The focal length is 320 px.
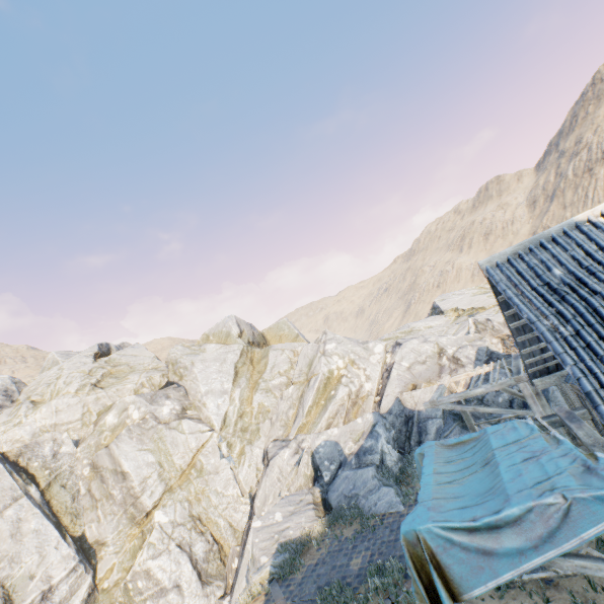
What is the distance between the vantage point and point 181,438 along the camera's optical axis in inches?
862

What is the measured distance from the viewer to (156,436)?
2218 cm

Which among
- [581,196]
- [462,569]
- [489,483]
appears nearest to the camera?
[462,569]

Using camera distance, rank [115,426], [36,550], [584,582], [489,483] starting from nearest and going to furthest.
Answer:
1. [489,483]
2. [584,582]
3. [36,550]
4. [115,426]

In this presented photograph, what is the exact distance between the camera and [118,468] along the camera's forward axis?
2103 cm

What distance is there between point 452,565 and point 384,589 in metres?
5.12

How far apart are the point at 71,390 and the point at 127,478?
8.80 metres

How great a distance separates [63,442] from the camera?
23.0 m

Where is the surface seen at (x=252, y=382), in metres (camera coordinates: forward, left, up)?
(25.44, 3.86, -6.32)

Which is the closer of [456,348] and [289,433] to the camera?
[456,348]

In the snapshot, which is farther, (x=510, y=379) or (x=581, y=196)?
(x=581, y=196)

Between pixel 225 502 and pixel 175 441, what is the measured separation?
5.15 m

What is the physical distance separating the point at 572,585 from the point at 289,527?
935cm

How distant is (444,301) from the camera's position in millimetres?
30283

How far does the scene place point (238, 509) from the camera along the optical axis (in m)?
19.5

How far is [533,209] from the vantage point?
77619mm

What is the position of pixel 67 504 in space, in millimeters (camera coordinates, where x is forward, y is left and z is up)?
(20813, 14984, -12912)

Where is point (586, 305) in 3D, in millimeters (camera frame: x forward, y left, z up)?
(4736, -4108, -55)

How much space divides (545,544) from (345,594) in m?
6.61

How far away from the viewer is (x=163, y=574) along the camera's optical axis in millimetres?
17833

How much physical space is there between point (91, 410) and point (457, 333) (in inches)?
1086

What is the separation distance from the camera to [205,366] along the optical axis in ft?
83.8

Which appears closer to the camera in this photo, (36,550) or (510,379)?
(510,379)
